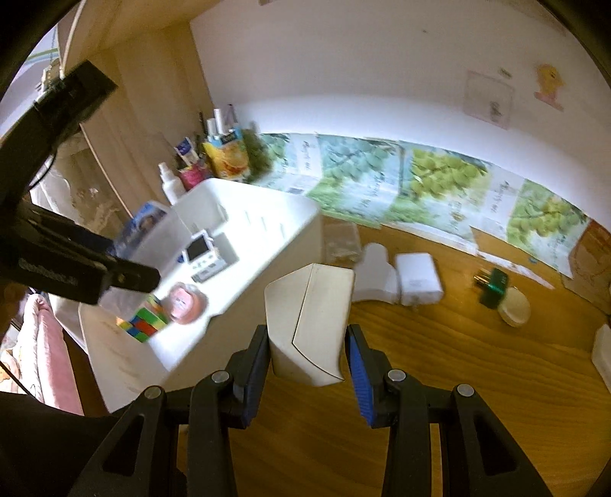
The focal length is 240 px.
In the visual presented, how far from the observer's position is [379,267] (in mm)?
264

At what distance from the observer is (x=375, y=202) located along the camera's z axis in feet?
1.220

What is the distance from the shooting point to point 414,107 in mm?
255

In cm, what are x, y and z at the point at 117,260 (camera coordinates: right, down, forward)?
(-12.3, -0.6, 11.4)

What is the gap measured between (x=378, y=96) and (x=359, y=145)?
96 millimetres

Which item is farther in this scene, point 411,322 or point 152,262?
point 411,322

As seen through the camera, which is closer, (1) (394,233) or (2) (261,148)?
(1) (394,233)

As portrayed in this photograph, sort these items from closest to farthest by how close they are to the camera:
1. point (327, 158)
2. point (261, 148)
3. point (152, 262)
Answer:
point (152, 262) < point (327, 158) < point (261, 148)

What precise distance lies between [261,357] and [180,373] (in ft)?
0.376

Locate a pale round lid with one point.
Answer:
(516, 306)

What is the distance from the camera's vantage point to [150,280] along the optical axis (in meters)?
0.144

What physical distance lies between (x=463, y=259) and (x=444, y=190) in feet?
0.419

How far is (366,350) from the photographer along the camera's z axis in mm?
91

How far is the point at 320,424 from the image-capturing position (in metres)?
0.185

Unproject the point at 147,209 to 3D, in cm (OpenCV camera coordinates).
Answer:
(-13.6, -5.1, 16.0)

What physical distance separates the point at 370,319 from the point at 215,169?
0.422 metres

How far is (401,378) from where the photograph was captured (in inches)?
2.83

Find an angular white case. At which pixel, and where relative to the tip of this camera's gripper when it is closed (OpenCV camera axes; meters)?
(309, 325), offset (-0.001, -0.011, -0.023)

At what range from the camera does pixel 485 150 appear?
0.235 m
